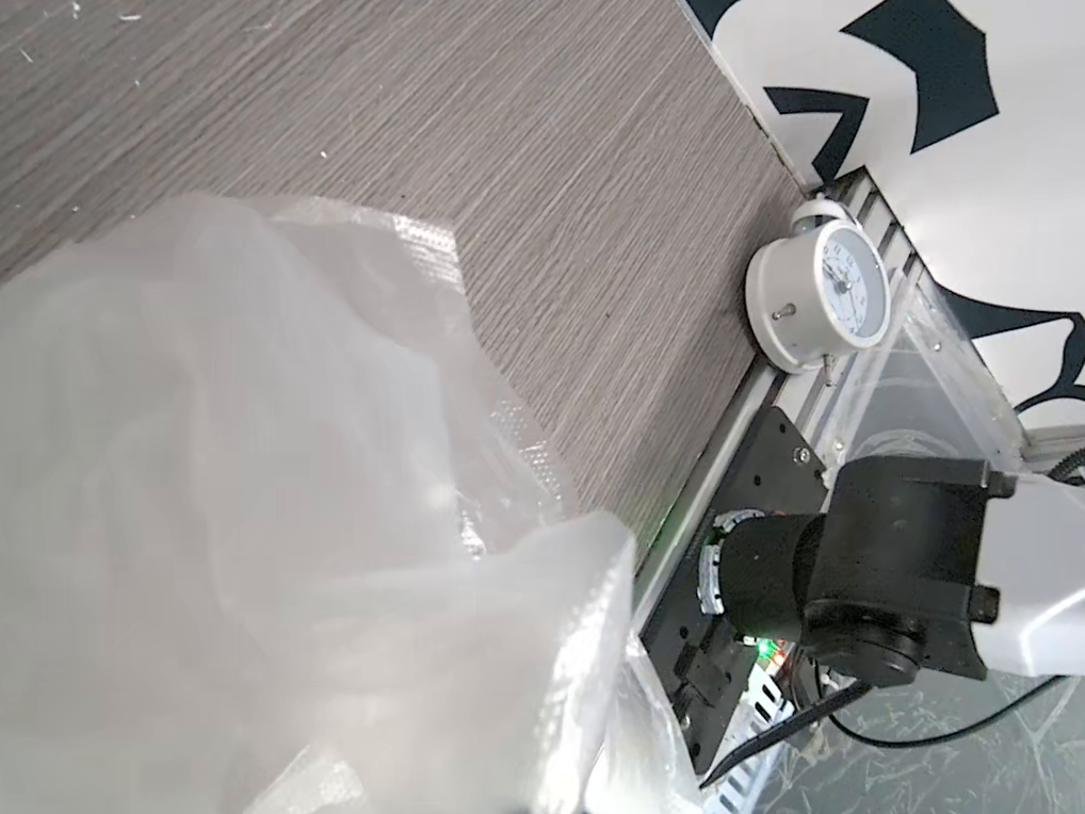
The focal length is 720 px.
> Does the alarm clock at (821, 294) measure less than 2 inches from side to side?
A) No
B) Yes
A
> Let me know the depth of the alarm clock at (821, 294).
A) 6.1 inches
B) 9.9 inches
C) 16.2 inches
C
